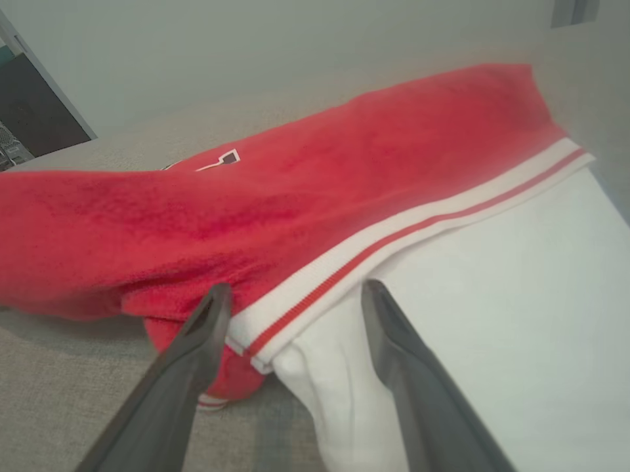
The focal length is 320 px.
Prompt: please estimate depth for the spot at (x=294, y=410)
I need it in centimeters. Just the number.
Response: 10.6

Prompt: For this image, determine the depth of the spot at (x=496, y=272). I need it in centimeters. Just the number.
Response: 11.7

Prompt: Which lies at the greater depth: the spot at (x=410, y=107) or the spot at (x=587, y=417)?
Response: spot at (x=410, y=107)

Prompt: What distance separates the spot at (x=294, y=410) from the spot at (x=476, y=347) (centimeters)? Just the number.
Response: 6.3

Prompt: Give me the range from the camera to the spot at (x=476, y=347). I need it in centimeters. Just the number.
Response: 10.3

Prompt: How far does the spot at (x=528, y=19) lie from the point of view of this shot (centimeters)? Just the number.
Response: 51.7

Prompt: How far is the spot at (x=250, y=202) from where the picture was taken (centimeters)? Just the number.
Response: 11.6

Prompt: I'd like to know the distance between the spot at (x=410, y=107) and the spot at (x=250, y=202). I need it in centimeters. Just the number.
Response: 8.6

